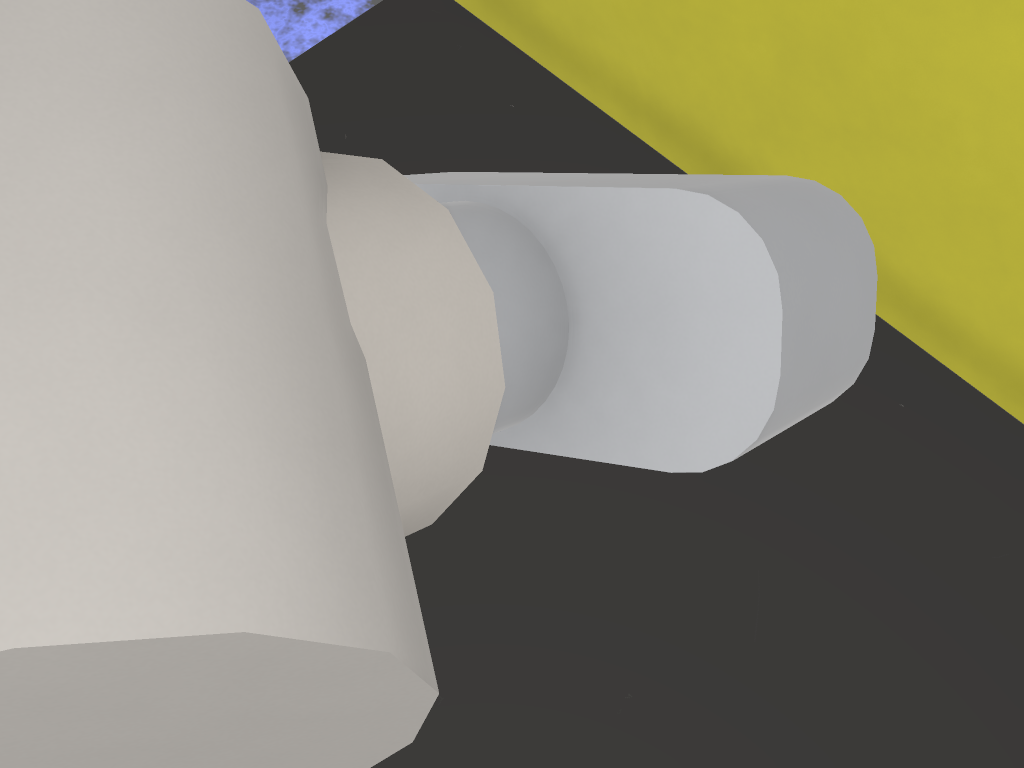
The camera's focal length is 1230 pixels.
Between pixel (292, 44) and pixel (246, 479), how far is it (metres)? Just about 1.835 m.
I wonder if pixel (292, 44) is further away from the camera than pixel (503, 175). Yes.
I'd like the distance from the camera to pixel (232, 218). In metres, please. Maybe 0.162 m.
Please give distance of pixel (503, 175) from pixel (821, 58). In metres, please. approx 0.528 m
Quick one: depth of pixel (315, 143) (metres)? Maybe 0.208 m.
What is the distance between the camera and pixel (246, 479) (metres)? About 0.139 m from the camera.
How far back from the lens is pixel (251, 53) (metres)? It's 0.187 m away.
what is distance between pixel (315, 143) and pixel (232, 218)
In metres, please. Looks like 0.050 m.
